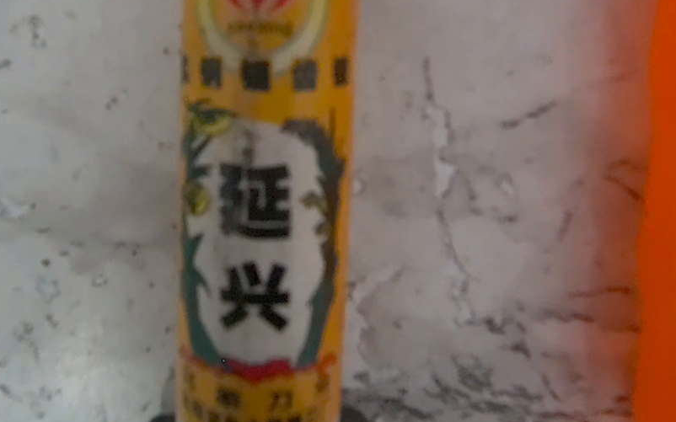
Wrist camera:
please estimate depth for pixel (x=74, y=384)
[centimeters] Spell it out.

nine centimetres

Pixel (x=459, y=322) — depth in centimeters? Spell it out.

ten centimetres

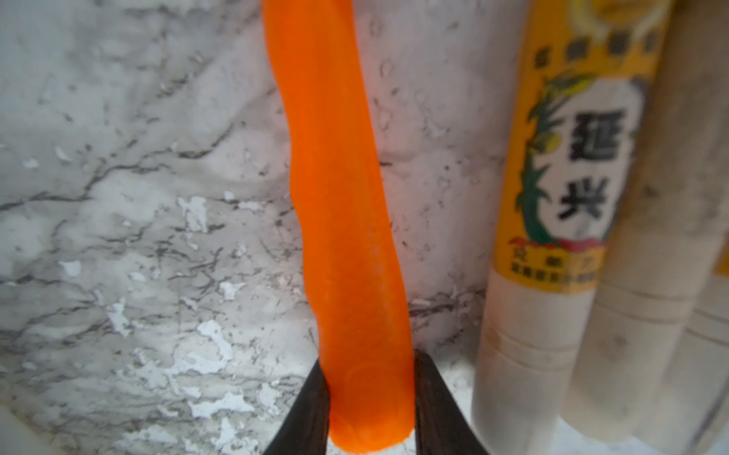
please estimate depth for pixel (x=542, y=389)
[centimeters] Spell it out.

seven centimetres

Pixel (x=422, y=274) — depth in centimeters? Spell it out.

eight centimetres

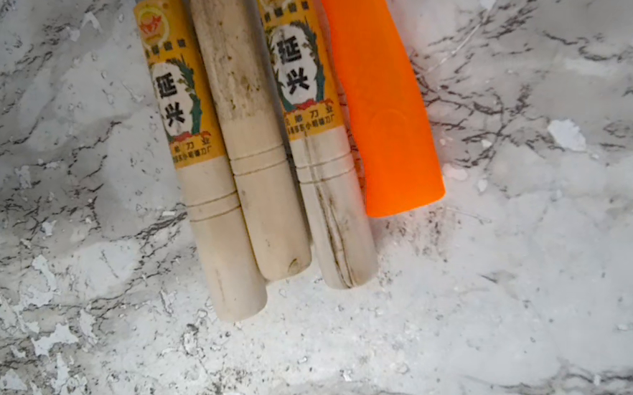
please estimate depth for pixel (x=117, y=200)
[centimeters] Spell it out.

twenty-three centimetres

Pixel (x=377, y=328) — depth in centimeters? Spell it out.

twenty-two centimetres

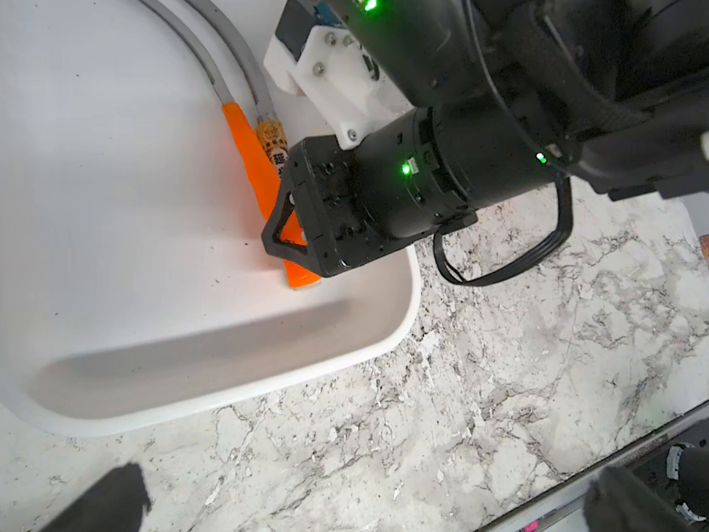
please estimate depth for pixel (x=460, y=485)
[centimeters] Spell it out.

thirty-nine centimetres

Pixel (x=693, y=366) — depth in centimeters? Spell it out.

fifty-nine centimetres

